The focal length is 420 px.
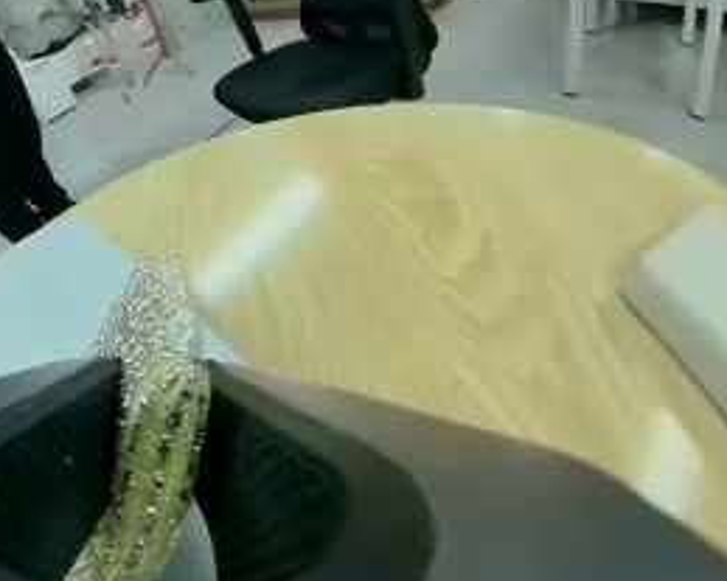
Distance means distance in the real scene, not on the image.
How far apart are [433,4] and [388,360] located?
10.121 feet

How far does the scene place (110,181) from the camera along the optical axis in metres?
1.738

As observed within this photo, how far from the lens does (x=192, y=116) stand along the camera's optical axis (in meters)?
2.071

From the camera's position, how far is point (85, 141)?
80.56 inches

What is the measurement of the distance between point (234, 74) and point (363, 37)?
0.488 metres

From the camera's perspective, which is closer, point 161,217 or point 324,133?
point 161,217

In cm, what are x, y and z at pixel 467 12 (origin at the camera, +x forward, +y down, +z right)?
(252.3, -167.1, 80.1)

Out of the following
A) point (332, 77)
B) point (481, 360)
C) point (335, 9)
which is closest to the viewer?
point (481, 360)

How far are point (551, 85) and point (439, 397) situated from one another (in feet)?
6.597

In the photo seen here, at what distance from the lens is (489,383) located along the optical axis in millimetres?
234

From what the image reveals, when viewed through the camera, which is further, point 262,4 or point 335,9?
point 262,4

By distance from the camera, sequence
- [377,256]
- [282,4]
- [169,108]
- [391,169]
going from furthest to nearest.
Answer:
[282,4]
[169,108]
[391,169]
[377,256]

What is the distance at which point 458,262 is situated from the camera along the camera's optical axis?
0.915 feet

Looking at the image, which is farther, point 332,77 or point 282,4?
point 282,4

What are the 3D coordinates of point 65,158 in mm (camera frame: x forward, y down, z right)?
(1931, -694, -1653)

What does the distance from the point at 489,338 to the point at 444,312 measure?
28 mm

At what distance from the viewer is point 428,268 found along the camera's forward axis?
0.278m

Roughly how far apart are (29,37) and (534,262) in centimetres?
112.9

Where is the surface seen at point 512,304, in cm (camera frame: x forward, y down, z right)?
(25.8, 0.9, 8.2)

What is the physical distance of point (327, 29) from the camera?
133.2cm

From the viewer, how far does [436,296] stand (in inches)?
10.48

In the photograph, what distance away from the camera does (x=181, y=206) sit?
32.8cm

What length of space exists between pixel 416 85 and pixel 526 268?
3.076 ft
